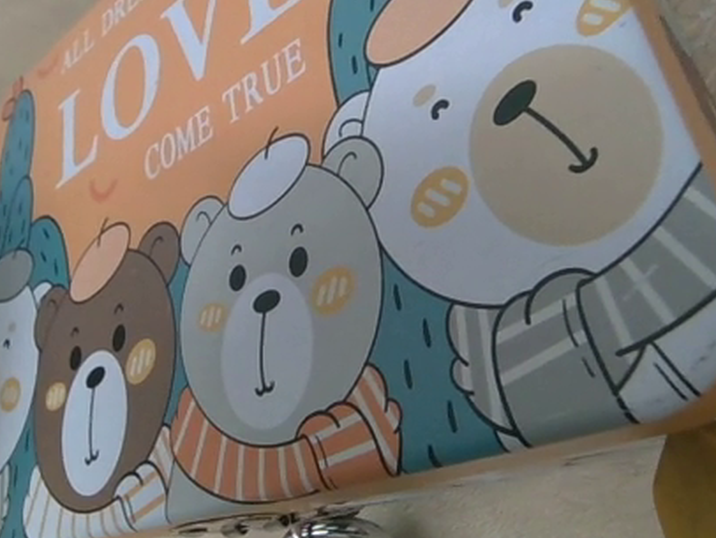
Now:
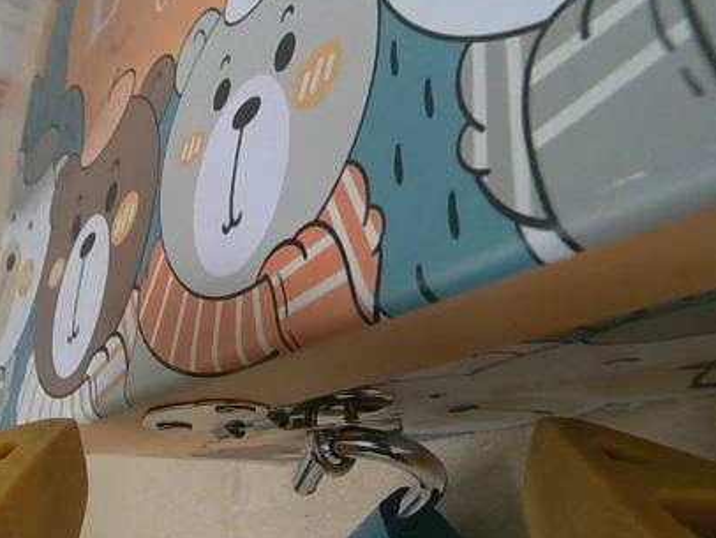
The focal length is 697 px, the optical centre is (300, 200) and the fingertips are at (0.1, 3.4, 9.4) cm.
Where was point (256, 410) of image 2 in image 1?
[272, 518]
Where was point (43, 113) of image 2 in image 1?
[4, 232]
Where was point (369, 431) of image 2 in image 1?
[333, 518]
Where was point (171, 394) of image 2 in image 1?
[212, 514]
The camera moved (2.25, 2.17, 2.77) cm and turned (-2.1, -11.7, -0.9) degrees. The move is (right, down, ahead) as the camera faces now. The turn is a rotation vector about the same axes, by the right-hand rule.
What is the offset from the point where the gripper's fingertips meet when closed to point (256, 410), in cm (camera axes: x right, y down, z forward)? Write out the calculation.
Match in image 1: (272, 518)
Lens distortion: small
Without the rotation = (272, 518) rotated by (2.1, 11.7, 0.9) degrees = (410, 492)
Shift in x = 410 − 256 = 154 px
Pixels from centre = 410 − 300 = 110 px
Depth = (focal length × move right − pixels from centre × move ahead) / shift = (697 × 2.25 − 110 × 2.77) / 154 = (1568.25 − 304.7) / 154 = 1263.55 / 154 = 8.2 cm
Right of the camera = (x − centre x) × depth / focal length = (256 − 300) × 8.2 / 697 = -0.5 cm
Down from the camera = (y − centre y) × depth / focal length = (410 − 200) × 8.2 / 697 = 2.5 cm
From the fingertips = (right, down, depth) − fingertips = (-0.5, 2.5, 8.2) − (0.1, 3.4, 9.4) = (-0.6, -0.9, -1.2) cm
If I closed now, would that point be between the fingertips? maybe
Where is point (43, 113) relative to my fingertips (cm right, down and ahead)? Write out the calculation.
Match in image 1: (4, 232)
Lens distortion: small
Without the rotation = (4, 232) rotated by (2.1, 11.7, 0.9) degrees = (161, 202)
Shift in x = 161 − 43 = 118 px
Pixels from centre = 161 − 300 = -139 px
Depth = (focal length × move right − pixels from centre × move ahead) / shift = (697 × 2.25 − (-139) × 2.77) / 118 = (1568.25 − (-385.03)) / 118 = 1953.28 / 118 = 16.6 cm
Right of the camera = (x − centre x) × depth / focal length = (43 − 300) × 16.6 / 697 = -6.1 cm
Down from the camera = (y − centre y) × depth / focal length = (113 − 200) × 16.6 / 697 = -2.1 cm
From the fingertips = (right, down, depth) − fingertips = (-6.1, -2.1, 16.6) − (0.1, 3.4, 9.4) = (-6.2, -5.5, 7.2) cm
If I closed now, would that point be between the fingertips? no
